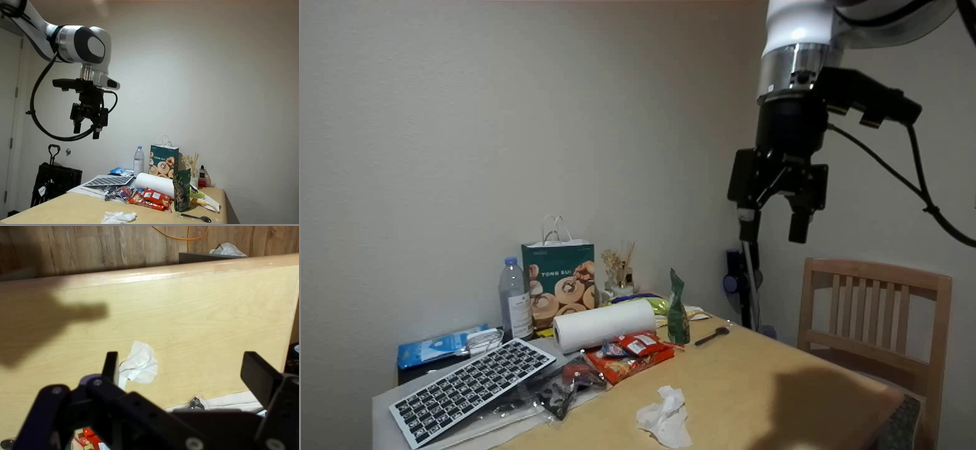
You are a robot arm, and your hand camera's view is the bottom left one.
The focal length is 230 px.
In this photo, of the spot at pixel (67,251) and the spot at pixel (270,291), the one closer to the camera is the spot at pixel (270,291).
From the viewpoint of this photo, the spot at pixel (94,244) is 48.0 inches away.
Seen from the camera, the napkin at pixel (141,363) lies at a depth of 23.8 inches.
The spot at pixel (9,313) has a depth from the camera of 19.2 inches.
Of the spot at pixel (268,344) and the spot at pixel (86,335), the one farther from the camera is the spot at pixel (268,344).
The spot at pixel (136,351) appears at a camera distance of 23.2 inches.
